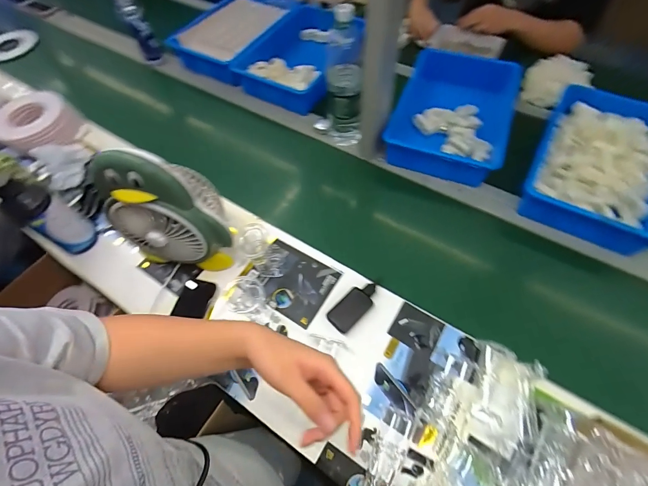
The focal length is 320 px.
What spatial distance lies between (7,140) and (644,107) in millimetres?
1643

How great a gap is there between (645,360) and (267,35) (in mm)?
2173

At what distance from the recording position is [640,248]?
2.115 feet

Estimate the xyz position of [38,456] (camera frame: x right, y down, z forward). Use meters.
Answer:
(-0.183, 0.137, 0.207)

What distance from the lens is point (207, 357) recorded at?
341 mm

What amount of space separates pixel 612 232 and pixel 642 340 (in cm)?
141.6

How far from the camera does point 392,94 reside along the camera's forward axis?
0.98 metres

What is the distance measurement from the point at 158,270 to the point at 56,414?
54.3cm

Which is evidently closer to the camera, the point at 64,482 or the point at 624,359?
the point at 64,482

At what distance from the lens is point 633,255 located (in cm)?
66.6

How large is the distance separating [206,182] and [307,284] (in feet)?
0.97

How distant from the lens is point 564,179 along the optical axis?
740mm

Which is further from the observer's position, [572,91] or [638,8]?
[638,8]

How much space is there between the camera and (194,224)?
59.7 centimetres

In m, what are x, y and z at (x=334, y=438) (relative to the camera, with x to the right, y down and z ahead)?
(0.018, 0.342, 0.561)

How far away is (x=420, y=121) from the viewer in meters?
0.87

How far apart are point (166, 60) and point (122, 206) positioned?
0.82m

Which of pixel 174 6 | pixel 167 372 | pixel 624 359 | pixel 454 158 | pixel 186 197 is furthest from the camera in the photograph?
pixel 624 359

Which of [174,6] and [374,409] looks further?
[174,6]

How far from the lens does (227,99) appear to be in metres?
1.05

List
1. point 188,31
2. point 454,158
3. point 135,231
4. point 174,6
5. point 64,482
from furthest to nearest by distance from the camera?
point 174,6 > point 188,31 > point 454,158 > point 135,231 > point 64,482

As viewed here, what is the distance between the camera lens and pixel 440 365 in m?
0.60

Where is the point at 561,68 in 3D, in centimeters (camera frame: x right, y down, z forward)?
(67.1, -49.3, 91.1)
